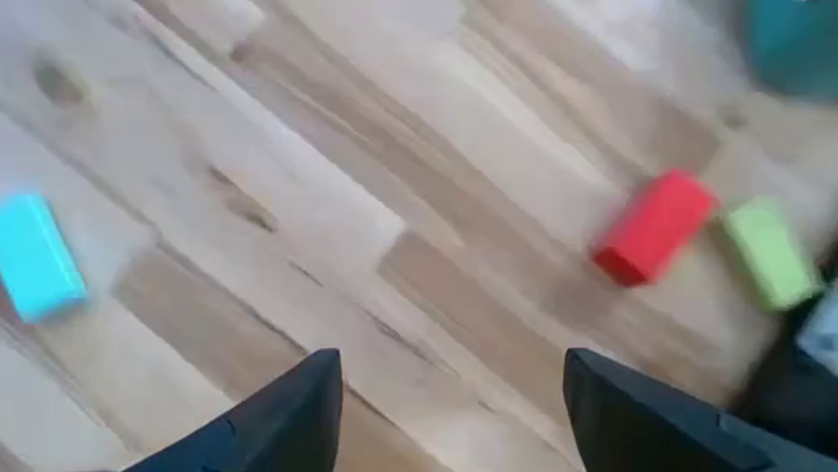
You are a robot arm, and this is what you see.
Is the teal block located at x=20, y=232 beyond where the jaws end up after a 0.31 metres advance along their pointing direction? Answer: No
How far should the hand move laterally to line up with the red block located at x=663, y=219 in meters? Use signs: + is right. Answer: +0.121
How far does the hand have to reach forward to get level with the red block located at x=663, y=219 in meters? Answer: 0.171
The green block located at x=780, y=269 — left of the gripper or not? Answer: No
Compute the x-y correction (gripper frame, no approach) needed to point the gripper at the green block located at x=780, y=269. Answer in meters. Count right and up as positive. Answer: +0.193, -0.040
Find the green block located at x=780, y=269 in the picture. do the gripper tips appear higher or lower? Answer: Lower
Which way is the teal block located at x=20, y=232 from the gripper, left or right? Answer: left
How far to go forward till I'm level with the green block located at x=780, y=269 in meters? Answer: 0.176
